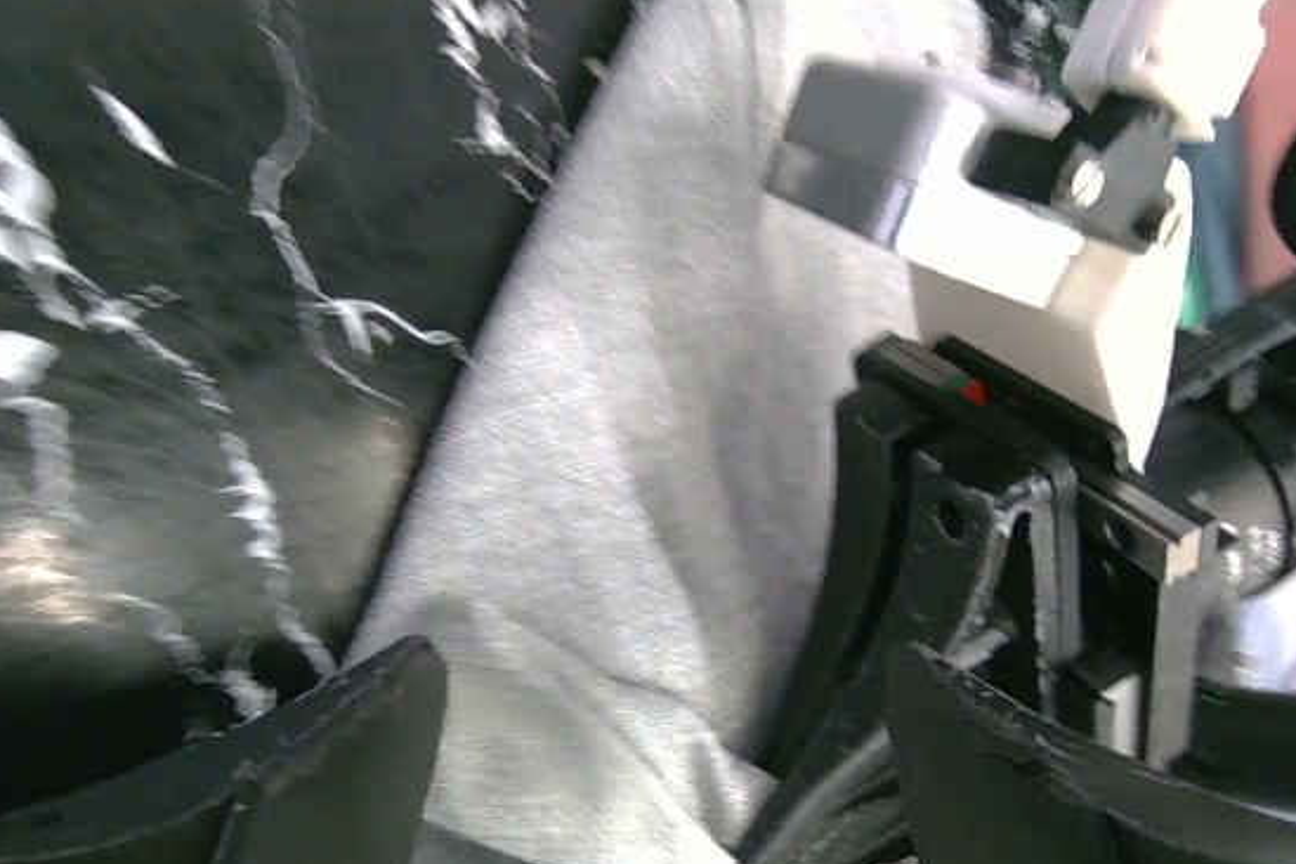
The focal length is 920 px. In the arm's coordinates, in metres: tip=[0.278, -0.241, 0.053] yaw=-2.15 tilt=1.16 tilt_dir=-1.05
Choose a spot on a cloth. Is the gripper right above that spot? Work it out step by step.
Cloth: pixel (607, 560)
Going straight down, the gripper lands at: (516, 659)
Offset right in the picture ≈ 0.019 m
Offset up in the picture ≈ 0.020 m
Picture right, in the arm's axes = (cos(yaw), sin(yaw)) = (cos(-2.15), sin(-2.15)) = (-0.547, -0.837)
Picture up, in the arm's axes = (-sin(yaw), cos(yaw)) = (0.837, -0.547)
Move = offset right * picture right + offset up * picture up = 0.019 * (-0.547, -0.837) + 0.020 * (0.837, -0.547) = (0.006, -0.027) m
Goal = tip + move = (0.278, -0.241) + (0.006, -0.027) = (0.284, -0.268) m
Distance to move = sqrt(0.006^2 + (-0.027)^2) = 0.028 m
Lined up (within 0.02 m)? 0.028 >= 0.02, so no
